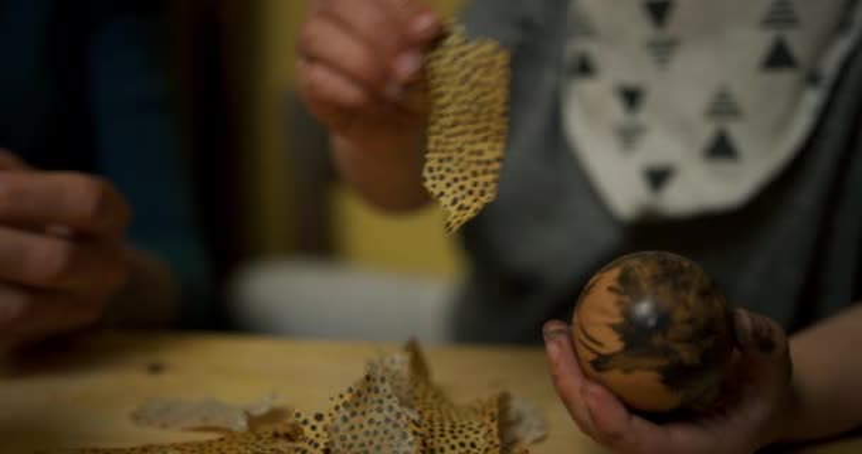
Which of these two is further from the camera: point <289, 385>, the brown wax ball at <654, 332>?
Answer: Point <289, 385> is the more distant one.
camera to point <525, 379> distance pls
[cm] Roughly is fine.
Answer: 68 cm, roughly.
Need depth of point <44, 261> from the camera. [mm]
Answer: 658 mm or so.
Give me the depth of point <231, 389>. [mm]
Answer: I'd say 674 mm.
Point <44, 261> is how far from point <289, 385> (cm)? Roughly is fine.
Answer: They're about 16 cm apart.
